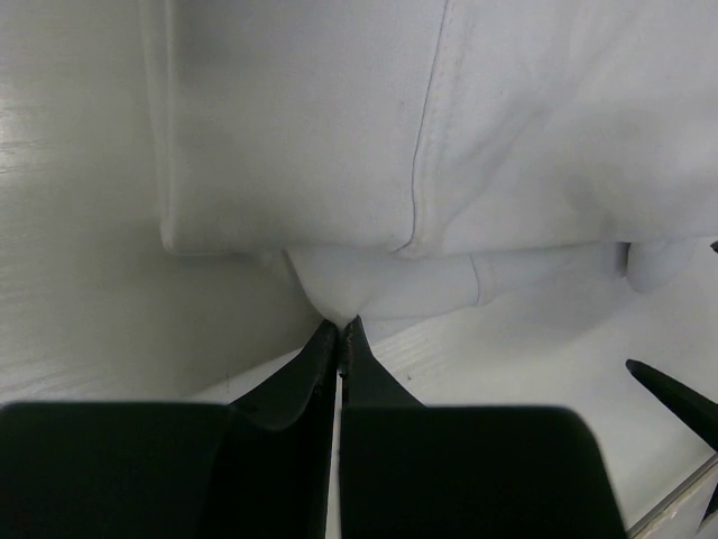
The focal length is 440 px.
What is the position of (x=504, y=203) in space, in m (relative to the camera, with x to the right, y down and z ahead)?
(0.051, -0.025, 0.156)

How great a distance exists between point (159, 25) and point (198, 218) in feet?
0.136

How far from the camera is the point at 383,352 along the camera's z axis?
6.59 inches

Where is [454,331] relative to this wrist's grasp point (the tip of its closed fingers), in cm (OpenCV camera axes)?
(4.6, 0.8, 3.5)

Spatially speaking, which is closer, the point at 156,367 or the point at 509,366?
the point at 156,367

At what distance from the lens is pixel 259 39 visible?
3.75 inches

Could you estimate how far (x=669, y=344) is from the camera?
30.6 centimetres

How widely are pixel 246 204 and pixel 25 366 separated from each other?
67 millimetres

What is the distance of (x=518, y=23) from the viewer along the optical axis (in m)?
0.133

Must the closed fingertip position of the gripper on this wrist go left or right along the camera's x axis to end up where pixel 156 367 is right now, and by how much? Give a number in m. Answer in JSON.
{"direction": "left", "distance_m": 0.051}

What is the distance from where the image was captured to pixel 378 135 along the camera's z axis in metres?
0.117

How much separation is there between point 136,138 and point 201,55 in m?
0.027

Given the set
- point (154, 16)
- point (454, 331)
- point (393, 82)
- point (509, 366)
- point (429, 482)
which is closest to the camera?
point (429, 482)

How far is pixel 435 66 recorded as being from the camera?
4.68 inches

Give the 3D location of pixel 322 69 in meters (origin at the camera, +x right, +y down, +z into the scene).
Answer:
(-0.009, -0.048, 0.104)

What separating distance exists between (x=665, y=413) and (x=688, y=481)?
0.548 ft

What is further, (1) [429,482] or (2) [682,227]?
(2) [682,227]

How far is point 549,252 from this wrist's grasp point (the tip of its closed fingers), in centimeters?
10.3

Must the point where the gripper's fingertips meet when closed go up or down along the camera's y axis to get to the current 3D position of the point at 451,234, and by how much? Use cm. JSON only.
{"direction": "up", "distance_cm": 3.0}

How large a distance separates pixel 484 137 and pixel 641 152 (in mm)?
92

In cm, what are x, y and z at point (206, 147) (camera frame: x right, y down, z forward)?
(-3.5, -2.9, 10.0)

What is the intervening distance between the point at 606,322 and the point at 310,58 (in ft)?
0.739

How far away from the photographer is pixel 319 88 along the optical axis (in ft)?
0.345

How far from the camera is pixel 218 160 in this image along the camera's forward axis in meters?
0.102

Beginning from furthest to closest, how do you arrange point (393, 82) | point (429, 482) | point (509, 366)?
point (509, 366)
point (393, 82)
point (429, 482)

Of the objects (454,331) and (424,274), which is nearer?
(424,274)

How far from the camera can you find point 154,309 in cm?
11.9
